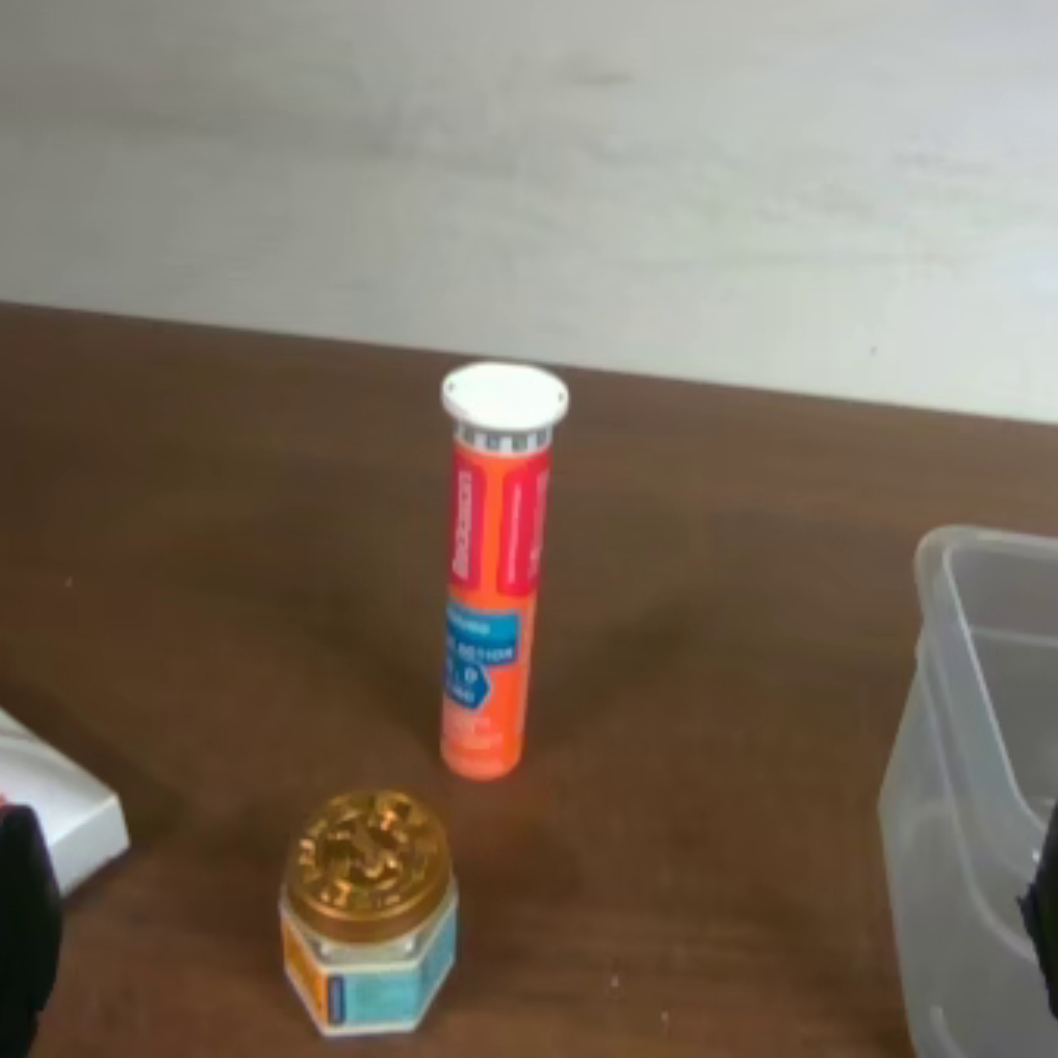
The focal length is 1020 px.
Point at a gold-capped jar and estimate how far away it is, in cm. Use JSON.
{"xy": [369, 881], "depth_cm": 23.7}
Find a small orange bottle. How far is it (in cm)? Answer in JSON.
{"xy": [500, 397], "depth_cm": 27.8}
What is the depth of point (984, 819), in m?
0.227
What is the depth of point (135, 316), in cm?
65.0
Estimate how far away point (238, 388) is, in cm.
57.1
